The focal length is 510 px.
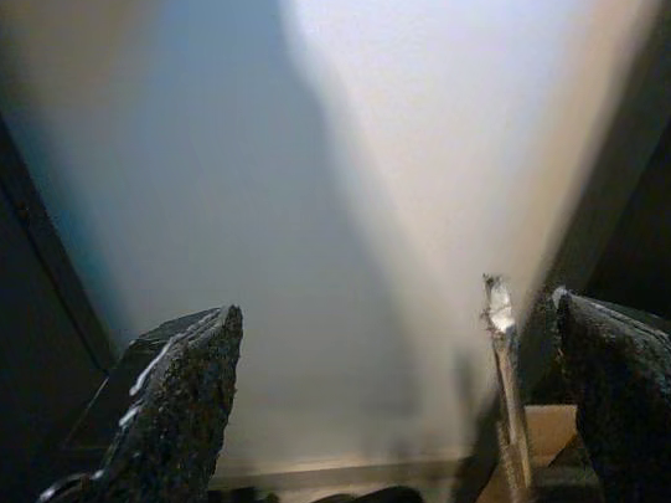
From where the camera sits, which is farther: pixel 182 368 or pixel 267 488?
pixel 267 488

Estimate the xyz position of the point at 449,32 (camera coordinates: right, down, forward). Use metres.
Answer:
(0.077, -0.147, 0.341)

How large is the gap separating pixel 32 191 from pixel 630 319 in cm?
35.4

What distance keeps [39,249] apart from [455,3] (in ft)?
1.041

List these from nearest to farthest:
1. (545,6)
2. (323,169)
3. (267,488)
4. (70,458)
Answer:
(70,458), (545,6), (323,169), (267,488)

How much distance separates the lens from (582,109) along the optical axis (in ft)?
1.265

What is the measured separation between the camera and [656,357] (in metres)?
0.073

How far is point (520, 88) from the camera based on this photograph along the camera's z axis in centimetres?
37.2

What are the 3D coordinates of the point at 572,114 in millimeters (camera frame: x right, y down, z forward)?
(185, -107, 389)

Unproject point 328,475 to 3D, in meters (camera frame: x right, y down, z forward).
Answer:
(-0.012, 0.375, 0.831)

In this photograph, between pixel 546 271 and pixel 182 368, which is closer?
pixel 182 368

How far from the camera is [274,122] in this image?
381 millimetres

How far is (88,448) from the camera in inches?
2.45

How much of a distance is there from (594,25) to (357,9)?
0.164 metres

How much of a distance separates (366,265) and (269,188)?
126 millimetres

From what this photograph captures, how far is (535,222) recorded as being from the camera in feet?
1.523

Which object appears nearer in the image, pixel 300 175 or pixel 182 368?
pixel 182 368

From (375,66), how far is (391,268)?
0.668ft

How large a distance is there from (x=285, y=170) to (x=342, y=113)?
6.7cm

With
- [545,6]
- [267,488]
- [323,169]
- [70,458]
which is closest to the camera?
[70,458]

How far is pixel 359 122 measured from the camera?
0.385 m

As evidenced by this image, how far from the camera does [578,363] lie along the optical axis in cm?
9.5

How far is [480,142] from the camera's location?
0.403 m
